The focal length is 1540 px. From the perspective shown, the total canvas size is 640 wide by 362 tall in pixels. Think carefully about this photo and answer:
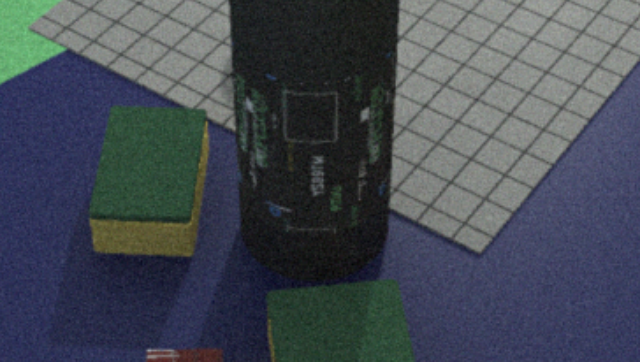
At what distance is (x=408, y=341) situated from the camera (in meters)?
0.81

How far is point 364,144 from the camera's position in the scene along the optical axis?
32.21 inches

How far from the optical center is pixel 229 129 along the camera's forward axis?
97.4 centimetres

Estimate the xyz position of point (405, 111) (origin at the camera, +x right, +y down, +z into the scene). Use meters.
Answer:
(0.054, -0.044, 0.983)

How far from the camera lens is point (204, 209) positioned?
0.93m

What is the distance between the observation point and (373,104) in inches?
31.56

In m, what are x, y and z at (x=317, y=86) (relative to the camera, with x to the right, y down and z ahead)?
(-0.001, -0.047, 0.775)

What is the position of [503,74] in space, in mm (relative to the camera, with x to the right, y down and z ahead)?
(120, -70, 1007)

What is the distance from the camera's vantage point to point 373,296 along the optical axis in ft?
2.74

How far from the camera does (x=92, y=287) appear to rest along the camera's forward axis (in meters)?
0.89

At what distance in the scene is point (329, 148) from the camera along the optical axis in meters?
0.81

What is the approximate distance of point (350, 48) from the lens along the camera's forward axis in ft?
2.50

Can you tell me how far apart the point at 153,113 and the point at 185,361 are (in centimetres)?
19.2
